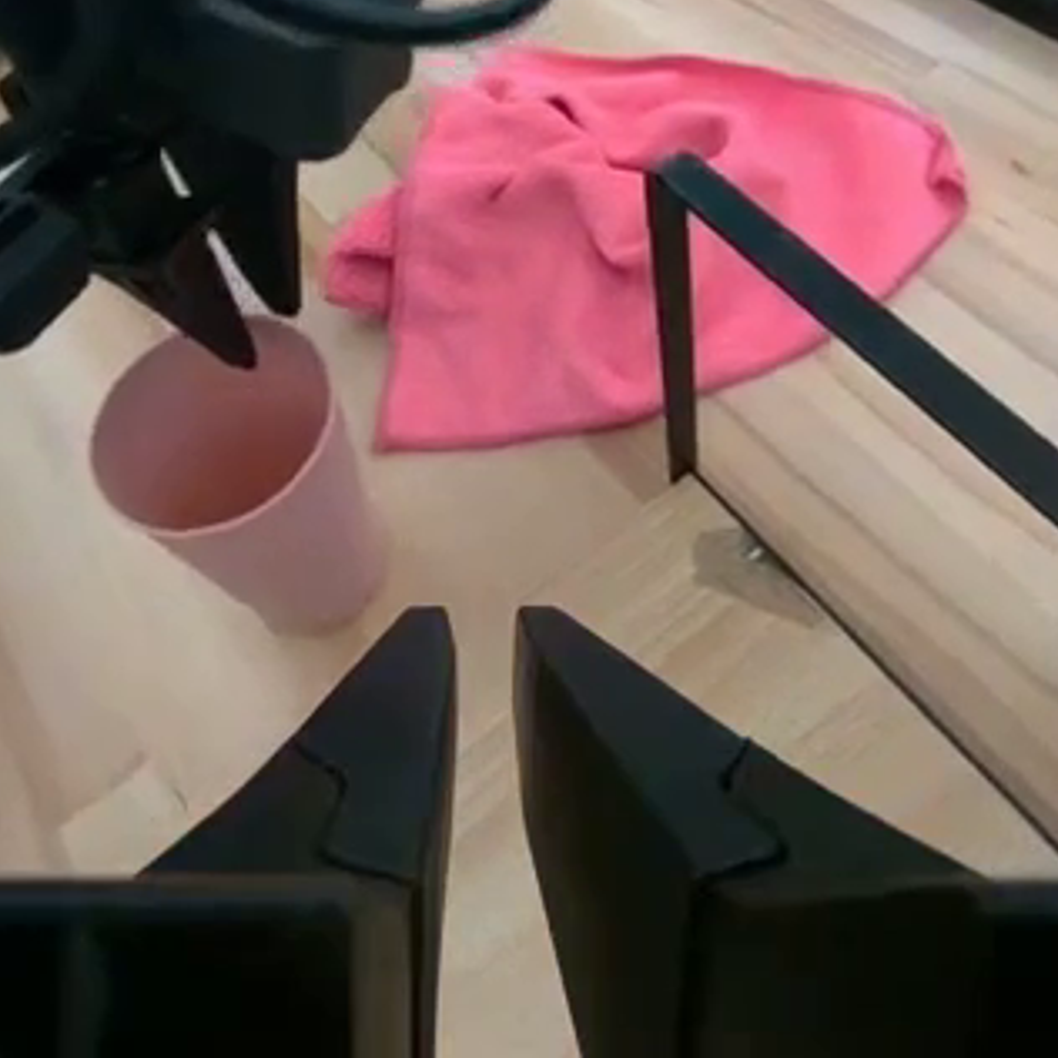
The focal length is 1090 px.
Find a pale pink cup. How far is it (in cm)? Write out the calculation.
Pixel: (219, 440)
Edge pixels: (136, 522), (352, 450)
Size in the image = sqrt((352 - 136)^2 + (522 - 450)^2) = 228 px
True size ≈ 7.4 cm
Depth = focal length * true size / size in the image = 1090 * 7.4 / 228 = 35.4 cm
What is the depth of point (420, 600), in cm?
40.6
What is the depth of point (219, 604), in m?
0.429
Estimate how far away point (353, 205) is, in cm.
53.5
